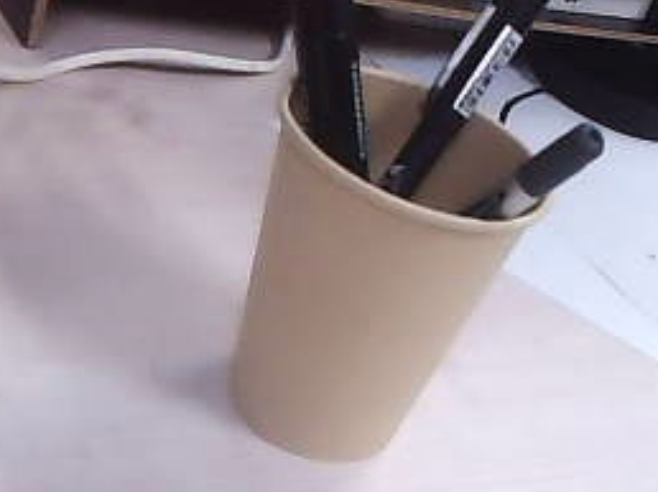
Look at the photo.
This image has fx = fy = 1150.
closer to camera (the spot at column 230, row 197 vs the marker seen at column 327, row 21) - the marker seen at column 327, row 21
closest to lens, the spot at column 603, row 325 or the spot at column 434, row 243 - the spot at column 434, row 243
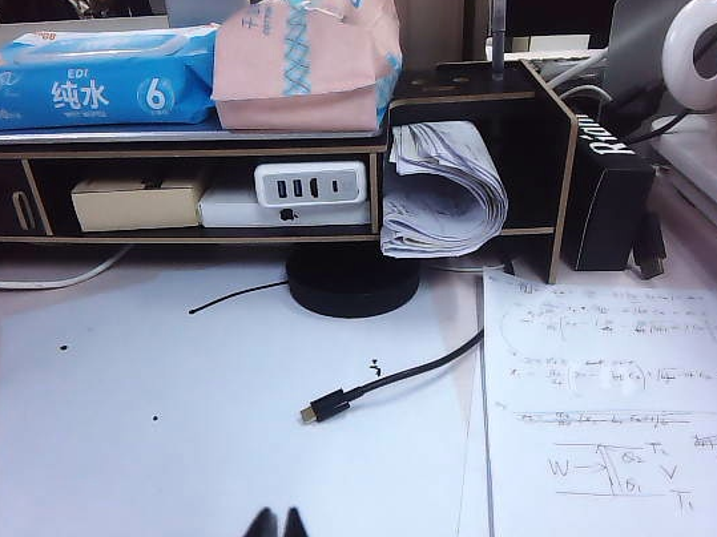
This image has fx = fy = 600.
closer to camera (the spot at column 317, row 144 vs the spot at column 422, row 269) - the spot at column 317, row 144
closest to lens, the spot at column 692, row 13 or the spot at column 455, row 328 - the spot at column 455, row 328
